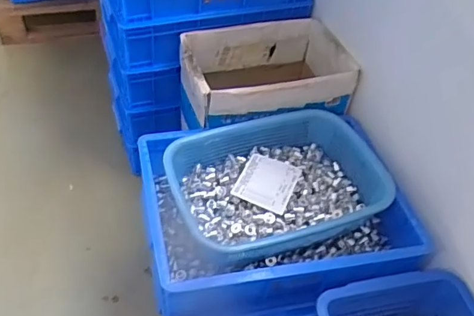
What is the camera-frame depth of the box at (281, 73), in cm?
94.1
